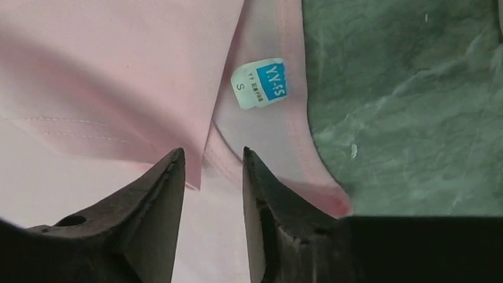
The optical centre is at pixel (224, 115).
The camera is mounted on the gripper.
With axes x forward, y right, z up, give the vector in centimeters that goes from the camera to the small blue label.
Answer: (18.9, 2.6, 2.2)
